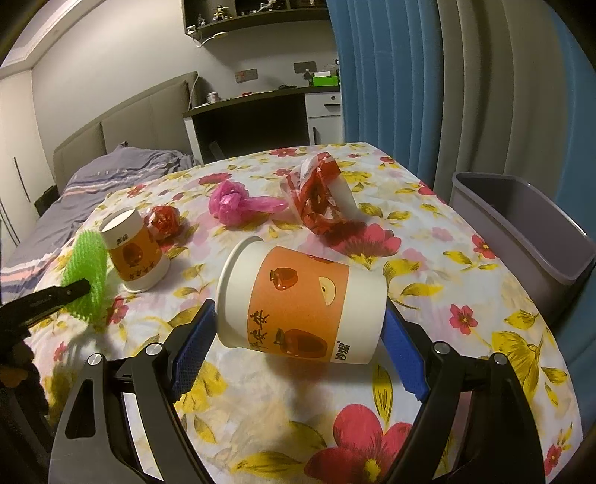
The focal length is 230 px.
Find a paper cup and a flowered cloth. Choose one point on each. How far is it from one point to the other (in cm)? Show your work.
Paper cup: at (282, 301), depth ≈ 10.3 cm
Flowered cloth: at (261, 417), depth ≈ 11.6 cm
Difference across the image ≈ 8.7 cm
Depth difference = 11.6 - 10.3 = 1.3 cm
Straight-line distance = √(difference across the image² + depth difference²) = √(8.7² + 1.3²) = 8.8 cm
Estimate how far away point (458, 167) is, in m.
0.39
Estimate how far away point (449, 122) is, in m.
0.38
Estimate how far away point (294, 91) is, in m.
1.08
